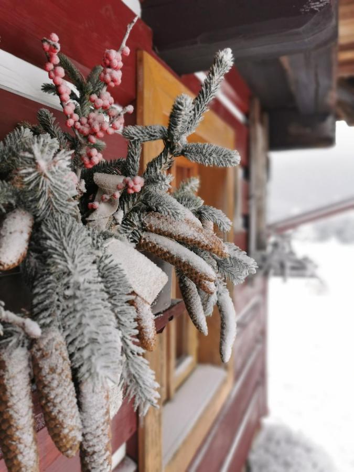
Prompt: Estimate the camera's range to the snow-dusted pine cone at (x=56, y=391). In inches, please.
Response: 15.5 in

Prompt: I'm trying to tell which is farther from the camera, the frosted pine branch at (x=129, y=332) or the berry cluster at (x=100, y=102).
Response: The berry cluster

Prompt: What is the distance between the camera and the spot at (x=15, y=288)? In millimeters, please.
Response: 469 mm

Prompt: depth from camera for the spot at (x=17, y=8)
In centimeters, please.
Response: 61.7 cm

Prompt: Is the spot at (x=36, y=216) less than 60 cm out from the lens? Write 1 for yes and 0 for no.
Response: 1

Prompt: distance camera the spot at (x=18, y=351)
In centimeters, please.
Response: 40.3 cm

